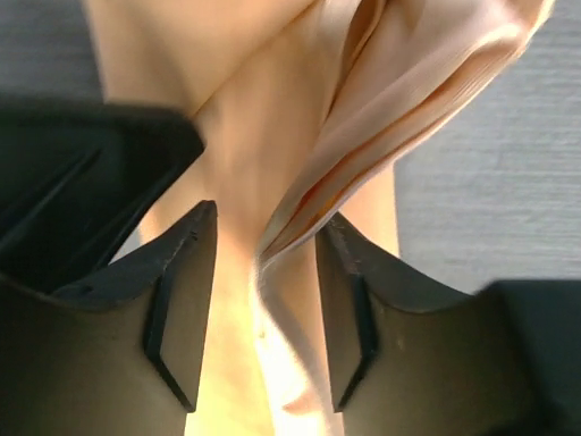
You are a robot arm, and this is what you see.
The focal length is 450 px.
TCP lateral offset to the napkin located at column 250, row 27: left 0.4 cm
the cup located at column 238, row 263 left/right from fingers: not found
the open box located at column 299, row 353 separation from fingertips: not in the image
